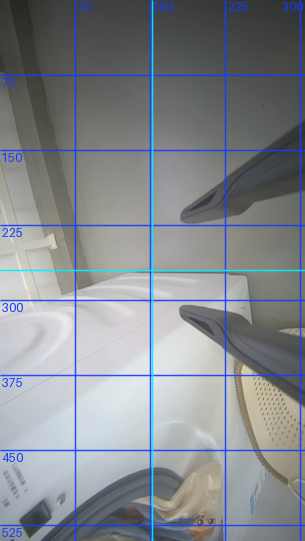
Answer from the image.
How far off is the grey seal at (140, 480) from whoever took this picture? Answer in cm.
25.6
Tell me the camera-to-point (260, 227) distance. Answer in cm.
42.9
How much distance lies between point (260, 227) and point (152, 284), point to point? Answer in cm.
27.8
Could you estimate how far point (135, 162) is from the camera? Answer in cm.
61.5
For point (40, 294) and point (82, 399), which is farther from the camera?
point (40, 294)
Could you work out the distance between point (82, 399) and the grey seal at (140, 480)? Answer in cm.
17.1
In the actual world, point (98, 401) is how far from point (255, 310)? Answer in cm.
39.4
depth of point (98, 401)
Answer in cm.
19.9
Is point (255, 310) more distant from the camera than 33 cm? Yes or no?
Yes
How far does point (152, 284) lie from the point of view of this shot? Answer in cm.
52.2
